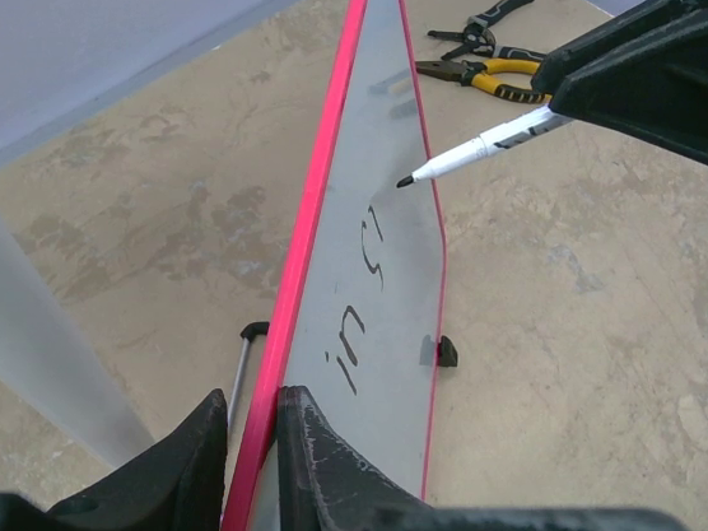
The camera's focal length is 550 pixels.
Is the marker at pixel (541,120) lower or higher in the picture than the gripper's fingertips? Higher
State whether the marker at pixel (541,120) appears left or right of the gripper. Right
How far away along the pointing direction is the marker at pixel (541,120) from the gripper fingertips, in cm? About 10.2 cm
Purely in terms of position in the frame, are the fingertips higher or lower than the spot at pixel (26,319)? Lower
